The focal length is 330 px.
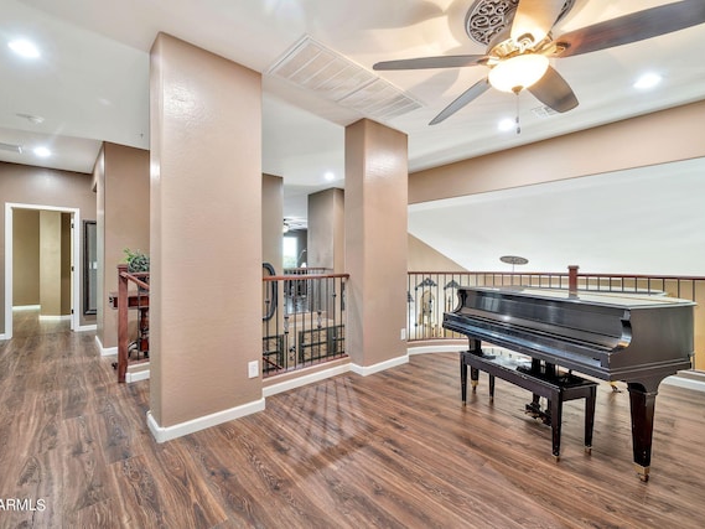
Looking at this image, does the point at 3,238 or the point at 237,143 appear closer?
the point at 237,143

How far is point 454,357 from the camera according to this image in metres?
4.34

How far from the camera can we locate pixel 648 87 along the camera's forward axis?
300 cm

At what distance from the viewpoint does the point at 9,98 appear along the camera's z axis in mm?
3162

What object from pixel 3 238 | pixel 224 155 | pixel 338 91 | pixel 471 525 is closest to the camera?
pixel 471 525

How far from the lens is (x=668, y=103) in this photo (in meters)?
3.28

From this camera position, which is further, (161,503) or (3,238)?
(3,238)

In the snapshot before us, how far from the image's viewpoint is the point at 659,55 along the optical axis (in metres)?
2.54

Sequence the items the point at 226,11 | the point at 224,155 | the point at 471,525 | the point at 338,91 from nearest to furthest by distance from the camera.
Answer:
the point at 471,525 → the point at 226,11 → the point at 224,155 → the point at 338,91

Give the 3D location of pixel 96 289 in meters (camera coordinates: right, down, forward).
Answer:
(-4.58, 0.44, 5.83)

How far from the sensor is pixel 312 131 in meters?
4.17

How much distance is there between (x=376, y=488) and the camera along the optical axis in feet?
5.97

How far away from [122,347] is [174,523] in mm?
2310

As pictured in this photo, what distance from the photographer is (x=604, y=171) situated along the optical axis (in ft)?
12.3

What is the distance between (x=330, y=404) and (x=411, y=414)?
0.72 meters

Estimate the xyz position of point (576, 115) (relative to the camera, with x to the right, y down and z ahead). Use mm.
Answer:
(2459, -1635, 3585)

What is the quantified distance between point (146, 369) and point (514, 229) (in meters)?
5.70

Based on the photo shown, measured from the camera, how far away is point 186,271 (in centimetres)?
237

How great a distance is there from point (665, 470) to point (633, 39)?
244 cm

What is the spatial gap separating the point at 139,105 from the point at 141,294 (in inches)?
77.9

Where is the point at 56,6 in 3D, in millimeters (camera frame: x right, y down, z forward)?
(-1829, -1591, 2016)

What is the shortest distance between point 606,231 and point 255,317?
5067mm

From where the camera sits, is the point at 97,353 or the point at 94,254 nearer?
the point at 97,353
